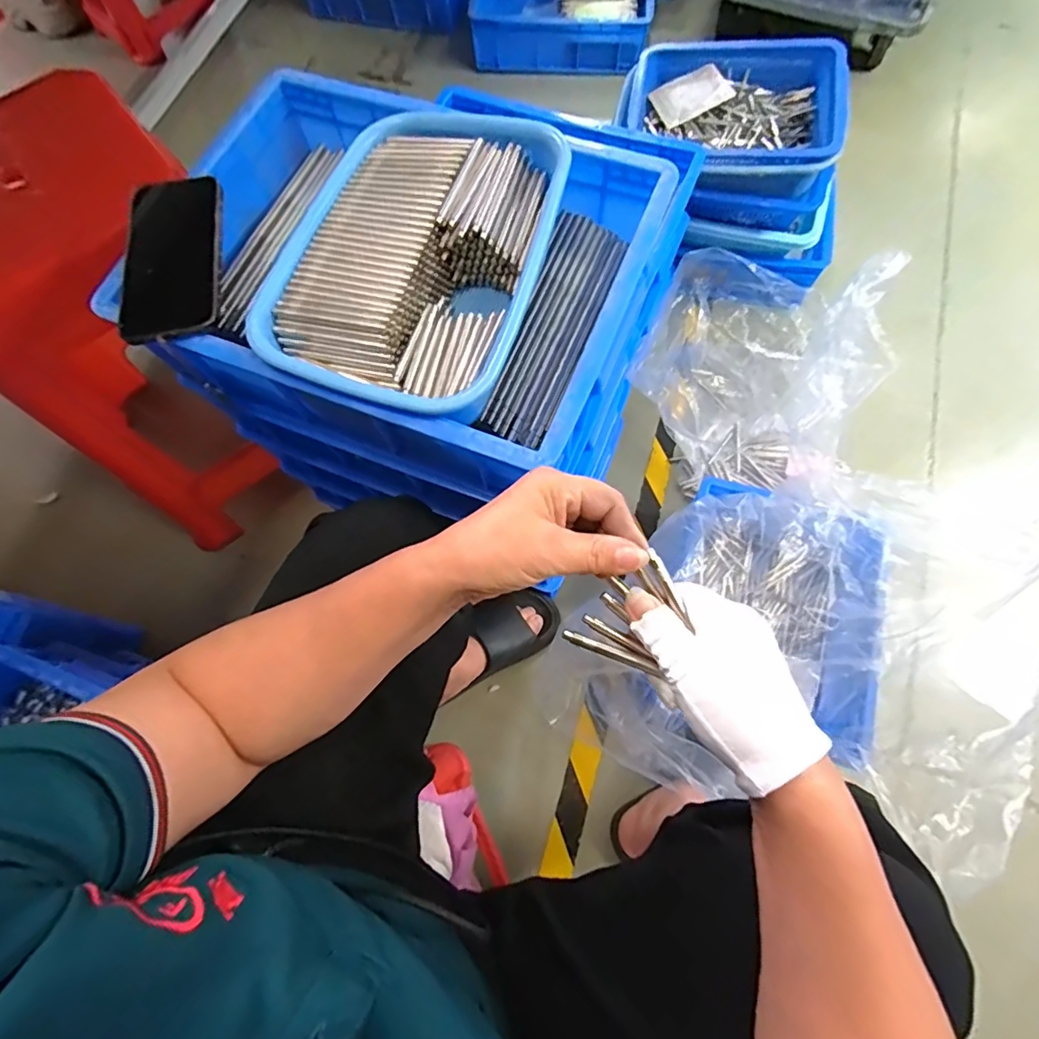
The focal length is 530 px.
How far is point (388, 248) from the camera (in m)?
0.420
